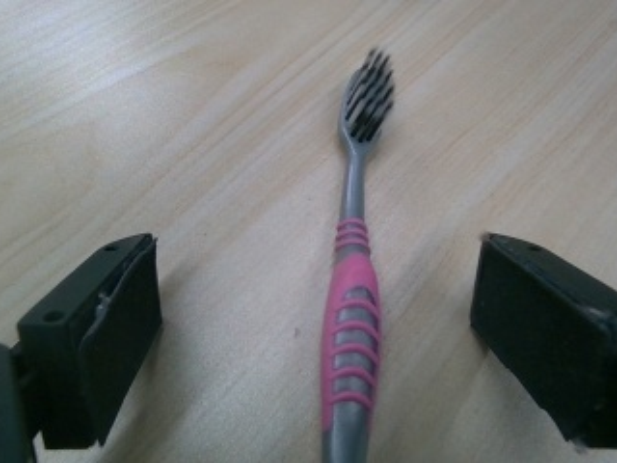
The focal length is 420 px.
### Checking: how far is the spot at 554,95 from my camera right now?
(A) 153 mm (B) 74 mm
A

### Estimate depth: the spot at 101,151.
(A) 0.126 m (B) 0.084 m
A

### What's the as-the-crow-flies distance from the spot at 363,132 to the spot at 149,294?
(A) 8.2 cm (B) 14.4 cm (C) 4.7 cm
A

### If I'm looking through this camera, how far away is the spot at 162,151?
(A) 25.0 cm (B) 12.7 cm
B

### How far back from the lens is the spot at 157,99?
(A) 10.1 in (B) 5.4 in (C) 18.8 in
B

